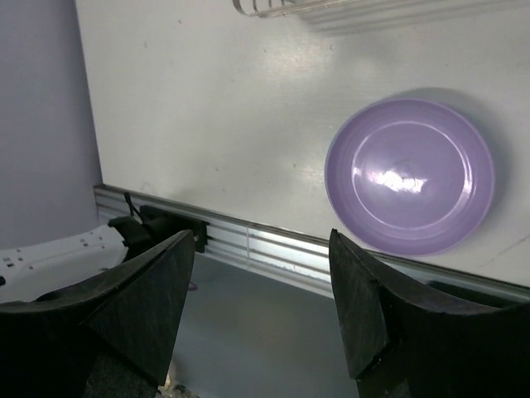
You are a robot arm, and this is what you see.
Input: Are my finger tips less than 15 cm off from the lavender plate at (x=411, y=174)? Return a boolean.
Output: False
